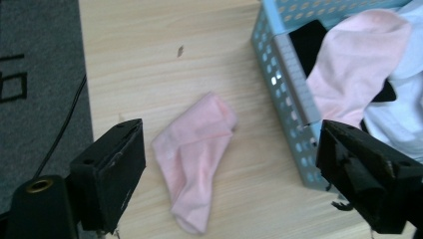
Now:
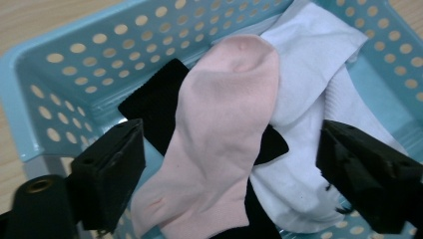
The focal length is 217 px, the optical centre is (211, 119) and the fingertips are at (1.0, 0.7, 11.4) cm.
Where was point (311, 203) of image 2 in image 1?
[409, 137]
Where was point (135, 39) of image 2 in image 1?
out of view
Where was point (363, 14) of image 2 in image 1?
out of view
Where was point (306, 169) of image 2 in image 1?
[404, 118]
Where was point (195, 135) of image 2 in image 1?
[336, 68]
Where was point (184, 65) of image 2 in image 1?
[322, 26]
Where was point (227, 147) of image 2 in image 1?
[360, 79]
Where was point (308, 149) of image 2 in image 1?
[407, 106]
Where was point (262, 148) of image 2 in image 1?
[382, 89]
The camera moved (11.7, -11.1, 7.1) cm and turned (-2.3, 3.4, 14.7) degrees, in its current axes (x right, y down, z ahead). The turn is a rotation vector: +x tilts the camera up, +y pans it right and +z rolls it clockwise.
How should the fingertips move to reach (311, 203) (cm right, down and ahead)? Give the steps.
Same point in image 1: (409, 137)
Lens distortion: small
Corrected for the turn = (409, 137) rotated by (2.3, -3.4, -14.7) degrees = (384, 81)
Disparity in y = 81 - 203 = -122 px
Pixels from centre = 81 - 119 = -38 px
Depth = (focal length * move down - pixels from centre * move ahead) / disparity = (217 * (-11.1) - (-38) * 7.1) / (-122) = (-2408.7 - (-269.8)) / (-122) = -2138.9 / (-122) = 17.5 cm
Right of the camera = (x - centre x) * depth / focal length = (311 - 211) * 17.5 / 217 = 8.1 cm
Down from the camera = (y - centre y) * depth / focal length = (203 - 119) * 17.5 / 217 = 6.8 cm
From the fingertips = (right, down, depth) - fingertips = (8.1, 6.8, 17.5) - (1.0, 0.7, 11.4) = (7.1, 6.1, 6.1) cm
Between the fingers? no
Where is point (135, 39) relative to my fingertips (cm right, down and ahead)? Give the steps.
Same point in image 1: out of view, so can't triangulate
Depth by eye: about 15.9 cm
Right of the camera = (x - centre x) * depth / focal length = (135 - 211) * 15.9 / 217 = -5.6 cm
Down from the camera = (y - centre y) * depth / focal length = (39 - 119) * 15.9 / 217 = -5.9 cm
From the fingertips = (right, down, depth) - fingertips = (-5.6, -5.9, 15.9) - (1.0, 0.7, 11.4) = (-6.6, -6.6, 4.5) cm
Between the fingers? no
